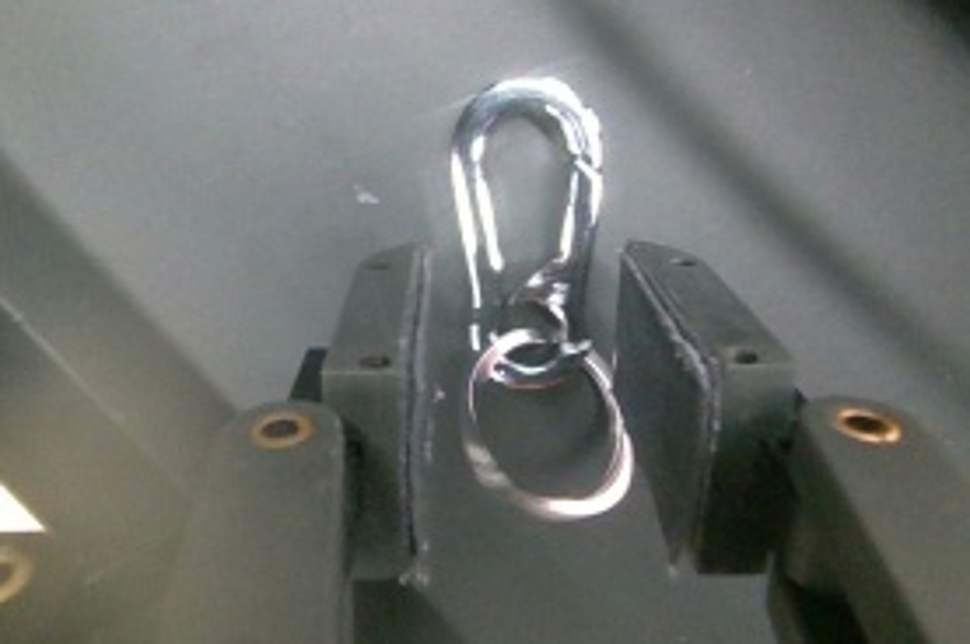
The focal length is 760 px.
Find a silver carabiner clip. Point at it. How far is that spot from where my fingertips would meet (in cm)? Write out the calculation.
Where the fingertips would meet: pixel (517, 306), depth ≈ 11.2 cm
Silver carabiner clip: pixel (537, 99), depth ≈ 12.3 cm
Forward = object depth − fingertip depth = 12.3 − 11.2 = 1.1 cm
Right of the fingertips ≈ 0.4 cm
Down from the fingertips ≈ -3.3 cm
Total distance = √(forward² + right² + down²) = √(1.1² + 0.4² + (-3.3)²) = 3.5 cm
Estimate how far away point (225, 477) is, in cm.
6.5
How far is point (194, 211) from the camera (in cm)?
12.4
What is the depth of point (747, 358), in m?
0.074
